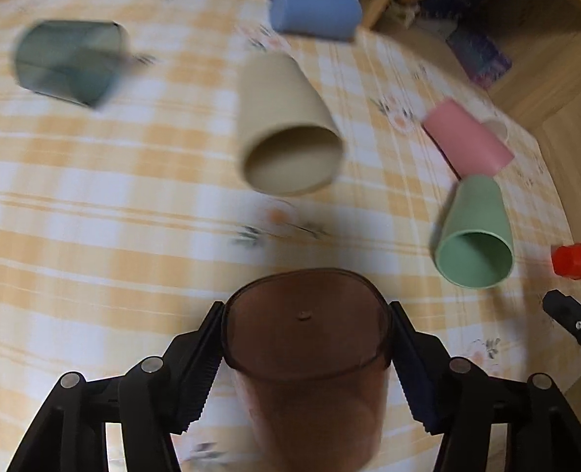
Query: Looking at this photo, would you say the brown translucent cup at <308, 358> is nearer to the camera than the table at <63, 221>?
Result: yes
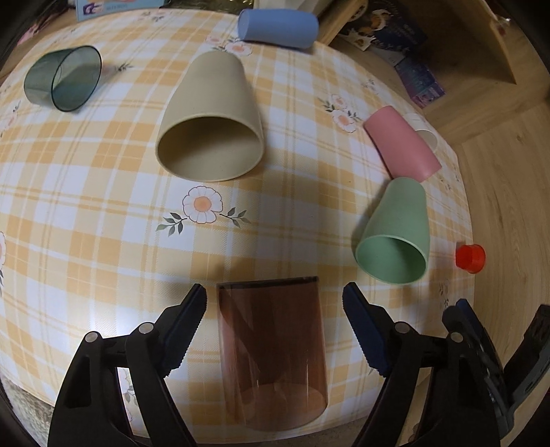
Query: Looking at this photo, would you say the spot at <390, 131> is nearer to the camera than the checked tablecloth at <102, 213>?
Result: no
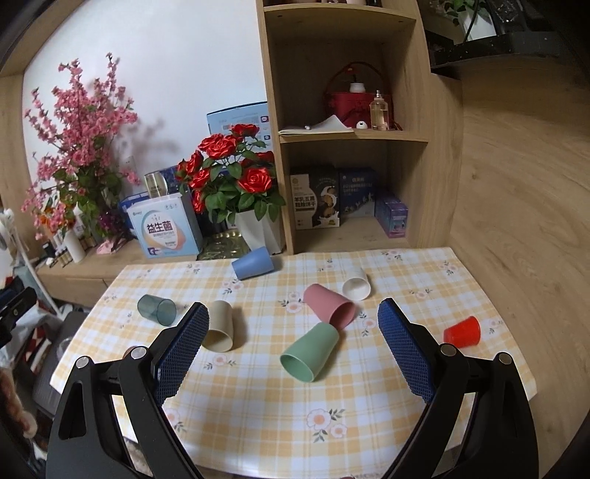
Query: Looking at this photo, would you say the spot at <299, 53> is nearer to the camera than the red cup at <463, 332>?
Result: no
